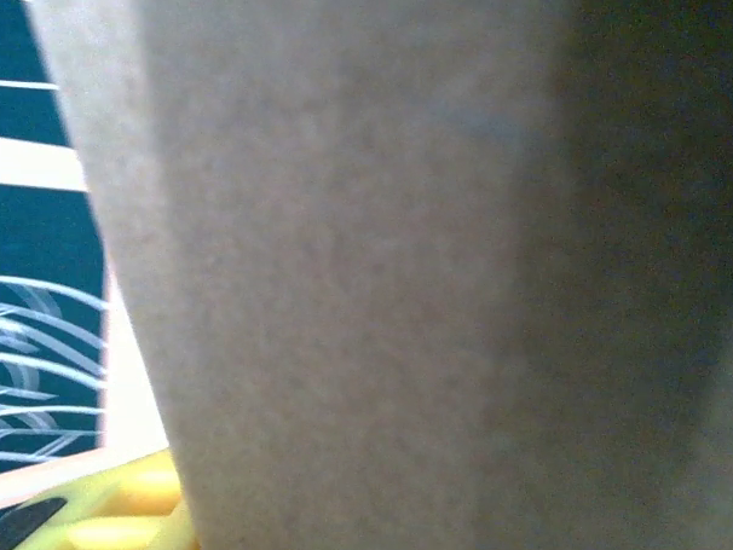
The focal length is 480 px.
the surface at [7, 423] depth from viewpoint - 50.3 centimeters
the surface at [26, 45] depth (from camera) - 45.1 centimeters
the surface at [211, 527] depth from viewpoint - 5.6 centimeters
